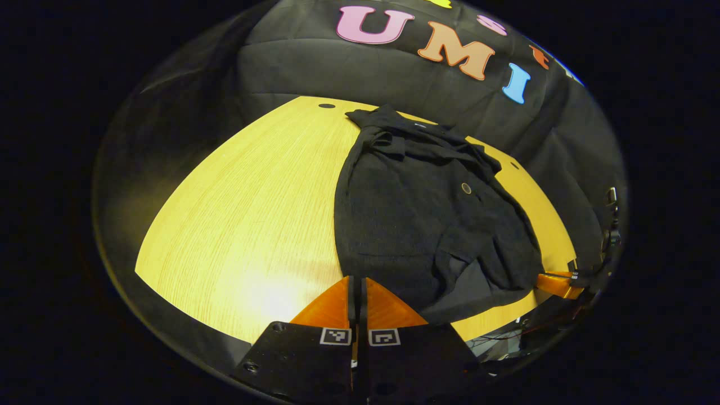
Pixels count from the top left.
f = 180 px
[request] Is the yellow wooden table at (236, 214) less than 70 mm from the camera?
[reply] no
[request] Going by depth from the camera, is the black garment at (416, 214) the nearer one relative to the spot at (215, 253)?
[reply] no
[request] How far from the camera would you say the spot at (311, 271) is? I need it in millimeters.
[reply] 137 mm
[request] How far off is the spot at (493, 112) from whoever took this picture? I need it in millimeters.
[reply] 530 mm
[request] Depth reading at the spot at (273, 262)? I need it in millimeters.
[reply] 134 mm
[request] Is the spot at (396, 310) nearer the camera than the spot at (348, 86), or is it the reverse?
[reply] the spot at (396, 310)
[request] depth of the spot at (385, 324)
I need it in millimeters.
[reply] 75 mm
[request] I'd like to know the distance between the yellow wooden table at (236, 214) and the black garment at (416, 214). I need it in millimeters.
[reply] 202 mm
